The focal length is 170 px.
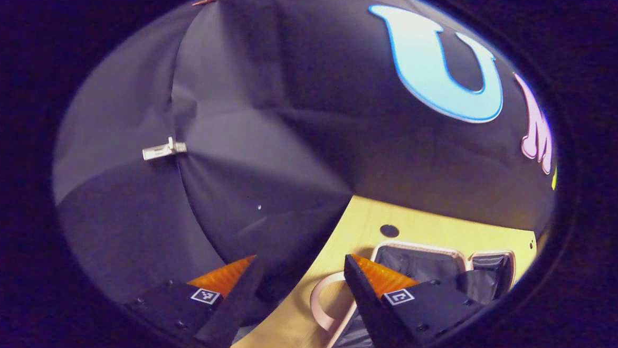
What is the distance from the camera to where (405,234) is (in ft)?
1.213

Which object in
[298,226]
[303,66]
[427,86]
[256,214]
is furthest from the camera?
[298,226]

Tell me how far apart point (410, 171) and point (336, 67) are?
1.043 ft

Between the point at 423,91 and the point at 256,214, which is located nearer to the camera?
the point at 423,91

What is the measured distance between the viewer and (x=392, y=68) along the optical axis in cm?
22.6

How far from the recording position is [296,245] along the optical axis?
474 mm

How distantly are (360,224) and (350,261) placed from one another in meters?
0.328

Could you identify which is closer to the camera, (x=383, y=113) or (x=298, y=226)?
(x=383, y=113)

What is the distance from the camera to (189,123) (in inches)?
10.60

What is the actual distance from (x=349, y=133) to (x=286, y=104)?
16.1 cm

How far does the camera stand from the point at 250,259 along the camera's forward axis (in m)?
0.117

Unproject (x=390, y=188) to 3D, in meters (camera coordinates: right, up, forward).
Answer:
(0.225, -0.044, 0.427)

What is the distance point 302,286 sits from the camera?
242 millimetres

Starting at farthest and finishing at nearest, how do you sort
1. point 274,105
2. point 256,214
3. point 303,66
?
point 256,214
point 274,105
point 303,66

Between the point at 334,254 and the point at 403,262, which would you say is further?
the point at 334,254

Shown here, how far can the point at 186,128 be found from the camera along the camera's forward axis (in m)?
0.267

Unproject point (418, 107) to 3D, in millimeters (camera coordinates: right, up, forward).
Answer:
(216, 150, 258)

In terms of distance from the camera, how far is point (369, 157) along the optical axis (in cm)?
38.8

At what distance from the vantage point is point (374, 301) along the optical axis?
60 millimetres

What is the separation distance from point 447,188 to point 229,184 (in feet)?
1.785

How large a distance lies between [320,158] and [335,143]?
0.064 m

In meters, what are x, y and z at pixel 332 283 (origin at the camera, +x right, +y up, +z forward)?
(0.045, -0.221, 0.242)

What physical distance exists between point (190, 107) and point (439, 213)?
72.3 cm
